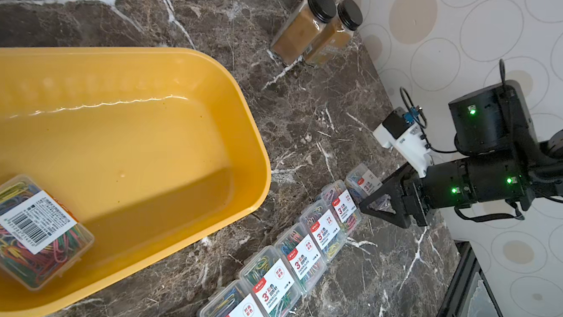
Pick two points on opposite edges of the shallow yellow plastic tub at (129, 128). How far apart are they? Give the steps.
True size ≈ 17.2 cm
Edges: (83, 48), (83, 297)
Apparent size = 297 - 48 = 249 px
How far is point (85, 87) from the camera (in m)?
0.25
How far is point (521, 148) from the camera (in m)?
0.30
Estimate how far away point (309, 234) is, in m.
0.37
